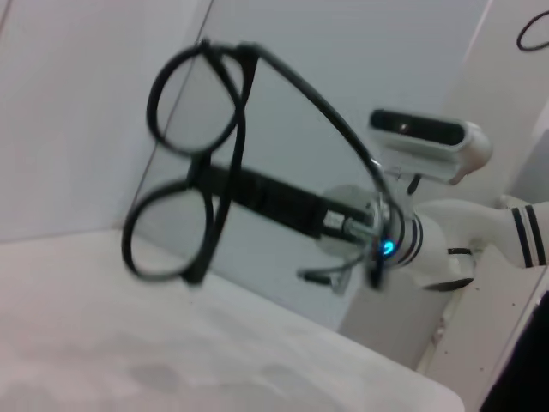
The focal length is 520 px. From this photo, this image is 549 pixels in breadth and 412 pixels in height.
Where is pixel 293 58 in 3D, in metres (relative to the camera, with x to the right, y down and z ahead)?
(0.038, -0.231, 0.808)

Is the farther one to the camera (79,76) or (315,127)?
(315,127)

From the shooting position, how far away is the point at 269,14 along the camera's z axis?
0.812m

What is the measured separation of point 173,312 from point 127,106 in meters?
0.302

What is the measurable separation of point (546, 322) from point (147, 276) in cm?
93.5

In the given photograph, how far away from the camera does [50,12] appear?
0.522 metres

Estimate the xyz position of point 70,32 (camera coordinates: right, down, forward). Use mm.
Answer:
(-211, -188, 563)

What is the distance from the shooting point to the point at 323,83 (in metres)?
0.802

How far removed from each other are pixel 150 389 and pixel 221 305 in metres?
0.279

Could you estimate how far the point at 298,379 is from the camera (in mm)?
583

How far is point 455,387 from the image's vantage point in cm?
179.9

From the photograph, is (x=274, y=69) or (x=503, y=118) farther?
(x=503, y=118)

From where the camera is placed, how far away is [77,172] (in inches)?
27.20

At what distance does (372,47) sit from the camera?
0.784 m

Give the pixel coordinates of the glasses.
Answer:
(210,171)

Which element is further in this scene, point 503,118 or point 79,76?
point 503,118

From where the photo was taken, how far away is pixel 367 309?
5.659 feet

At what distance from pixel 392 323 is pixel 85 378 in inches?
58.42
